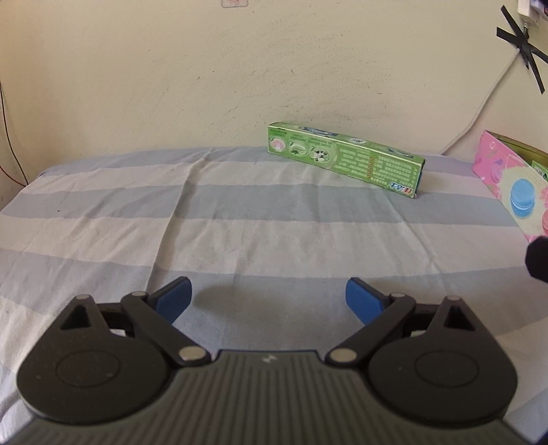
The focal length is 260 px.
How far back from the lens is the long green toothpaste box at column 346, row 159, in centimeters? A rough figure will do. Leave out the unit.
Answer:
27
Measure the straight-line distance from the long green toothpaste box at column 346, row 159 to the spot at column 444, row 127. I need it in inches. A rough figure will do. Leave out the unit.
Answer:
8
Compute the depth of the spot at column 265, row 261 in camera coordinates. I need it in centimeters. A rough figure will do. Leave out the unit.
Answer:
18
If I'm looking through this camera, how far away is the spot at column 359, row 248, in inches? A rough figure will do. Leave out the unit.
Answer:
7
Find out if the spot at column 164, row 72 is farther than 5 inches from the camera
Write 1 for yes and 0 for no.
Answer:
1
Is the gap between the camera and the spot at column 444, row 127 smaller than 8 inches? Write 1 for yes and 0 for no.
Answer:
0
